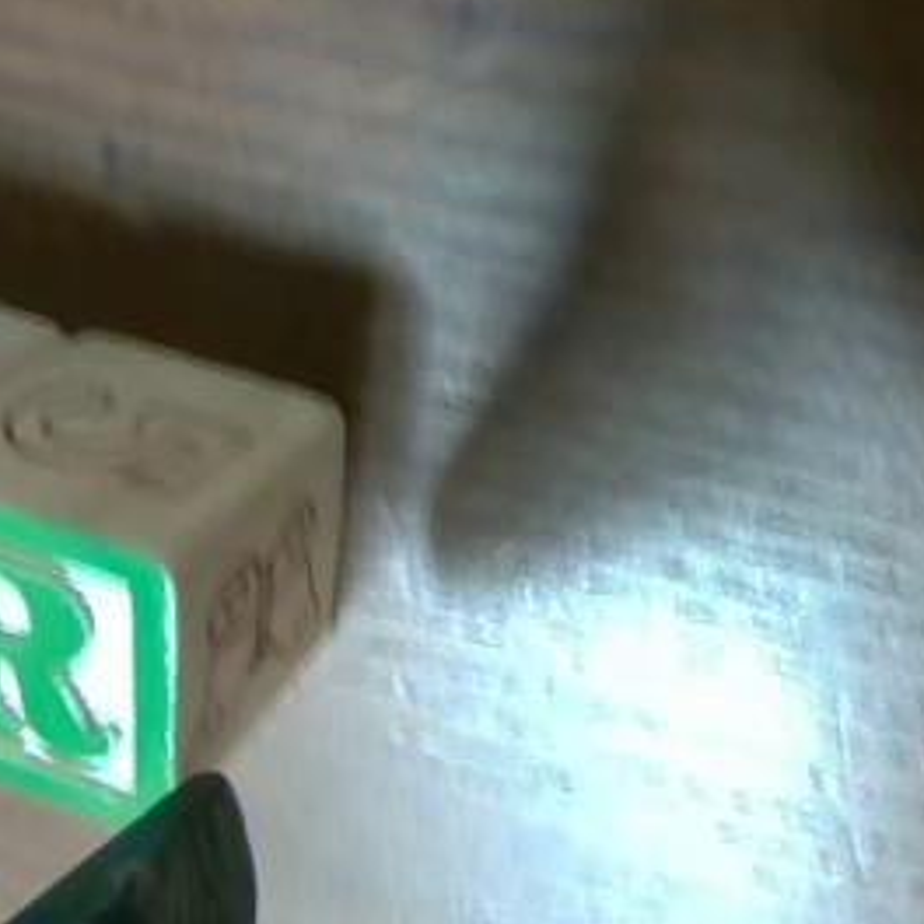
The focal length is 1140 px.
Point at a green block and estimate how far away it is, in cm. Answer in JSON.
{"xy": [19, 614], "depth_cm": 9.0}
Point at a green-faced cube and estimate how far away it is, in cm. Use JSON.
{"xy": [96, 519], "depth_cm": 8.7}
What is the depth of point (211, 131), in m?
0.102
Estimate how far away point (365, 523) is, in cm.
11.6
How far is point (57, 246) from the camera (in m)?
0.111
